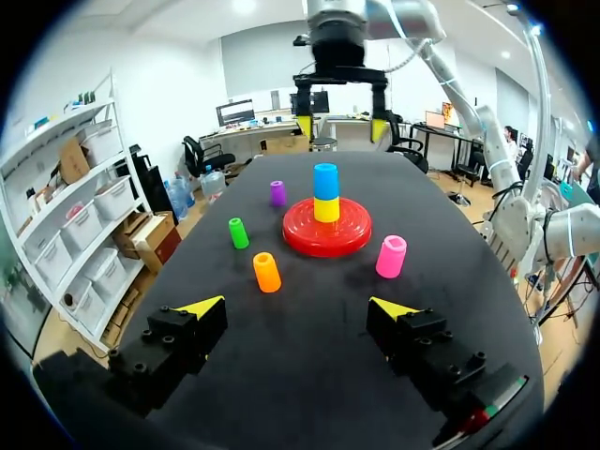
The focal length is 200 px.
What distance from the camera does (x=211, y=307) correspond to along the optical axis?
0.09 meters

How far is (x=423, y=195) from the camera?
1.606ft

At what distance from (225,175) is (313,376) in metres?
2.73

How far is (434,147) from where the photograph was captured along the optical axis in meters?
2.55

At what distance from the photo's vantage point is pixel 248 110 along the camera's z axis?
6.895ft

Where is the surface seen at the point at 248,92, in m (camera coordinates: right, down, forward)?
(-0.963, -2.325, 2.678)

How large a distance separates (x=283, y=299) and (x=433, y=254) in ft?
0.88

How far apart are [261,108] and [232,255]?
10.774ft

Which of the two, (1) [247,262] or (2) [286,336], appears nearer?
(2) [286,336]

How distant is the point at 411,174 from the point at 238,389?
0.75 meters

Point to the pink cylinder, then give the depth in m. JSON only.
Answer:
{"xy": [392, 256], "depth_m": 0.256}

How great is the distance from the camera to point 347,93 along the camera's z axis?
2.36 m

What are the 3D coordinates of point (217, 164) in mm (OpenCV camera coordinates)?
(-1126, -828, 2272)

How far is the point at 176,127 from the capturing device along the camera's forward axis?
76.84 inches

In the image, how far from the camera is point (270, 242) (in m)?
0.38

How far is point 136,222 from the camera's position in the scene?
1171 millimetres

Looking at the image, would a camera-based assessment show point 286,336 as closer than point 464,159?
Yes

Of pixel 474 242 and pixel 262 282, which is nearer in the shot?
pixel 262 282
